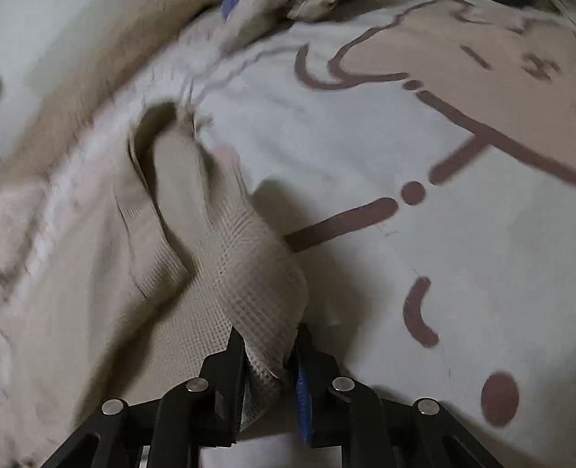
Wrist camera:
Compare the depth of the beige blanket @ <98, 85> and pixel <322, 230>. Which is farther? the beige blanket @ <98, 85>
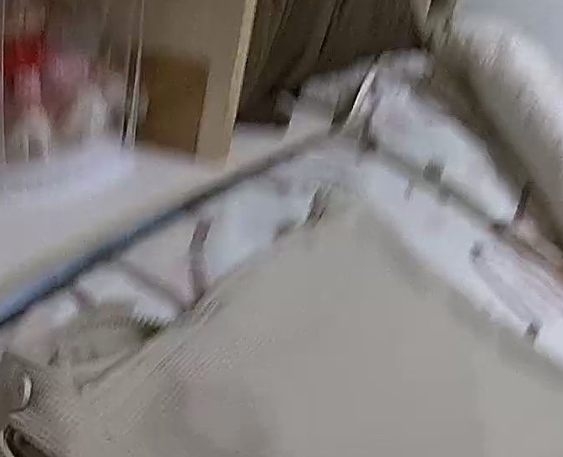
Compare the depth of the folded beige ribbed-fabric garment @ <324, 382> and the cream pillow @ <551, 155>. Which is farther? the cream pillow
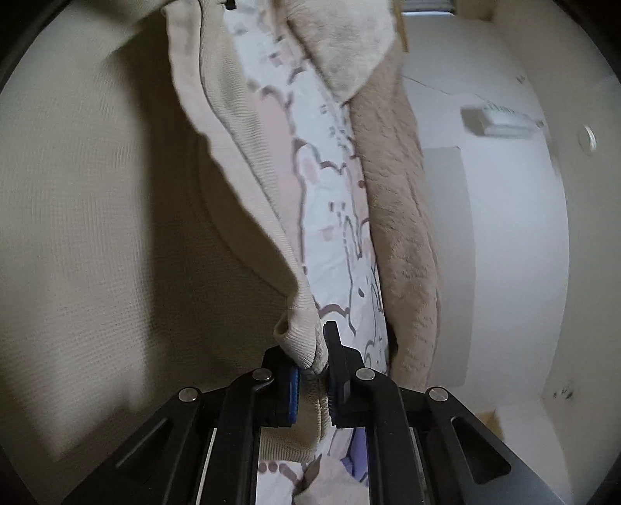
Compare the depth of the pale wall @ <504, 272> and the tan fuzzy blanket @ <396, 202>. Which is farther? the pale wall
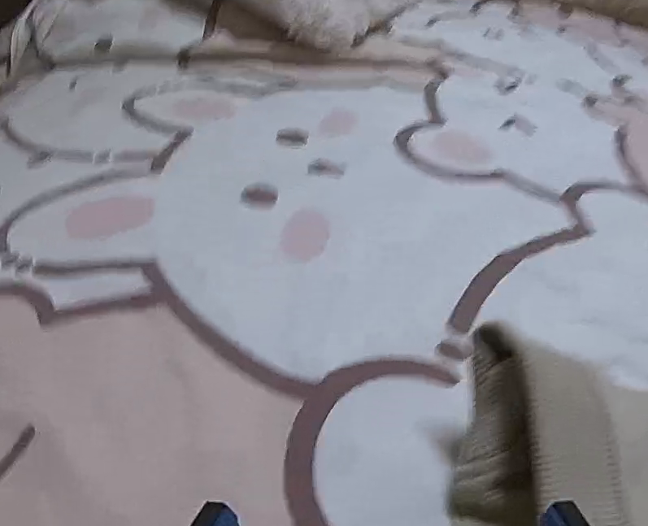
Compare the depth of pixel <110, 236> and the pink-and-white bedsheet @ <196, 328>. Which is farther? pixel <110, 236>
